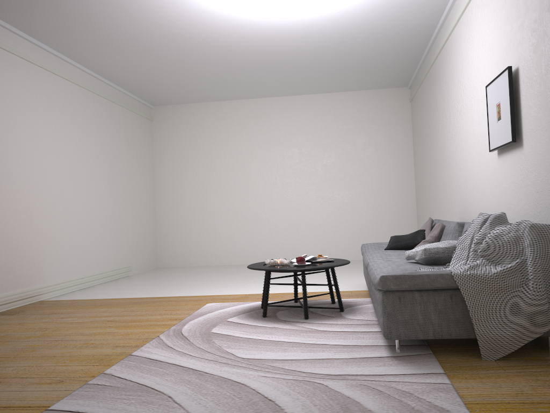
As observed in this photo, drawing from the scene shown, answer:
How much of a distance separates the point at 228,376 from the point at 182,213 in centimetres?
708

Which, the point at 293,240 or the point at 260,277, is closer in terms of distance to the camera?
the point at 260,277

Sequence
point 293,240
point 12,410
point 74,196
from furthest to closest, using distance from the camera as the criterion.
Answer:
point 293,240, point 74,196, point 12,410

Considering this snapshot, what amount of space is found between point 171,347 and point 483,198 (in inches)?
125

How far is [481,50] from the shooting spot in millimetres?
4439

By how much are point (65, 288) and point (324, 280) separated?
11.2 feet

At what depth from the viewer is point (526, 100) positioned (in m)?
3.44

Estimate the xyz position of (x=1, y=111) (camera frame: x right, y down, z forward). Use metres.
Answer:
(-3.25, -1.06, 5.29)

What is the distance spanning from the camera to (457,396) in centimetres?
218

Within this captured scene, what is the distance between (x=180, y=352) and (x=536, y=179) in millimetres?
2709

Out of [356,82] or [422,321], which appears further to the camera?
[356,82]

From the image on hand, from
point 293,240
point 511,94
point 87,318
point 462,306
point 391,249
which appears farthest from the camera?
point 293,240

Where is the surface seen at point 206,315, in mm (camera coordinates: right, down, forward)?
(-792, 984, 4307)

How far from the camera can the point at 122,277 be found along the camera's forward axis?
310 inches

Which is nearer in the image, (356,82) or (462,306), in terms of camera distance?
(462,306)

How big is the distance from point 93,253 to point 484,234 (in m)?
5.84

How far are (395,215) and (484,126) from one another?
15.1 ft

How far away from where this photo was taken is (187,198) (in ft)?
30.8

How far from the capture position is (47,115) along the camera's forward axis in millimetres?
6107

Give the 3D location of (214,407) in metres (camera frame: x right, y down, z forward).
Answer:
(-0.37, 0.92, 2.19)

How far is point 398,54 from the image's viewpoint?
23.3 feet

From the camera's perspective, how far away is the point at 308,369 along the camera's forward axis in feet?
8.73

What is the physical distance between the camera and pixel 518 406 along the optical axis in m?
2.07
